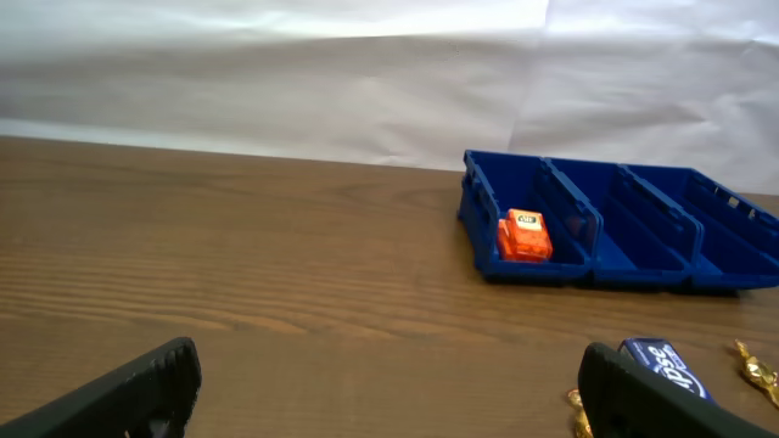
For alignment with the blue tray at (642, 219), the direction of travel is right.
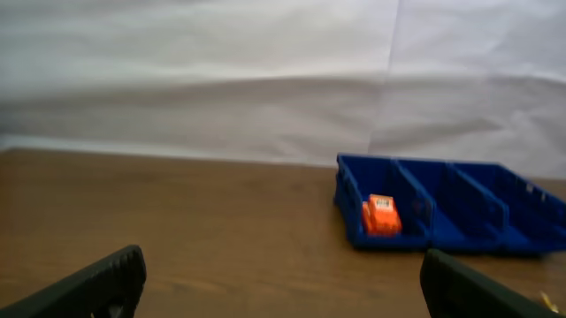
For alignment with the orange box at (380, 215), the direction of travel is right.
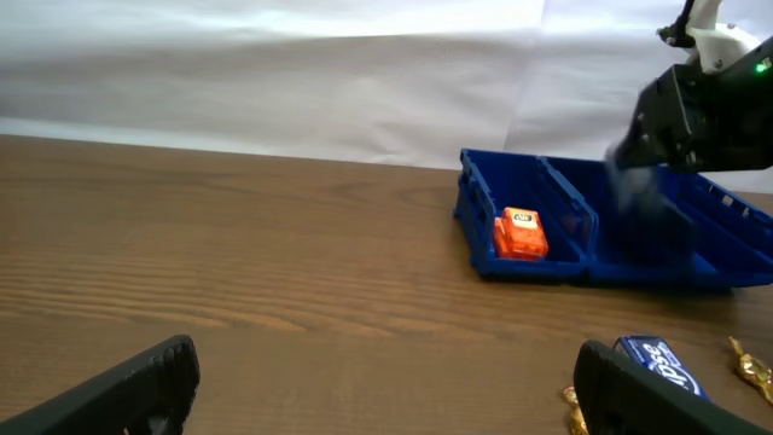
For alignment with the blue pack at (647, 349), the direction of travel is right.
